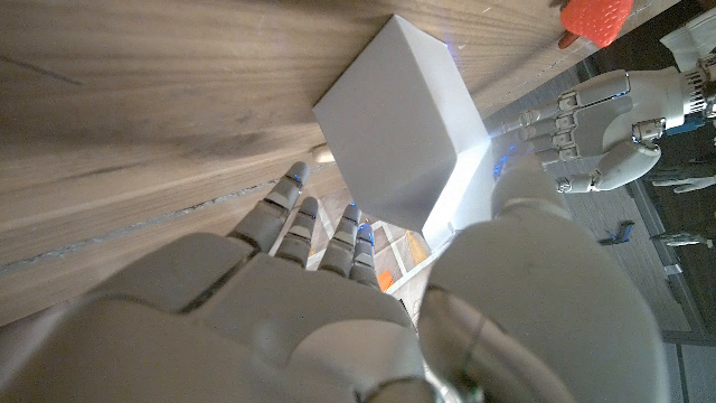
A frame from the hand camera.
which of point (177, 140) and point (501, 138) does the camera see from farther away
point (501, 138)

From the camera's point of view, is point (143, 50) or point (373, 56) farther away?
point (373, 56)

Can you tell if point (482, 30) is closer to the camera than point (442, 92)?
nope

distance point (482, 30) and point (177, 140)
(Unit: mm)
227 mm

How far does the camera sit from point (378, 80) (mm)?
140 mm

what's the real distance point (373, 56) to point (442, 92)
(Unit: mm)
42 mm

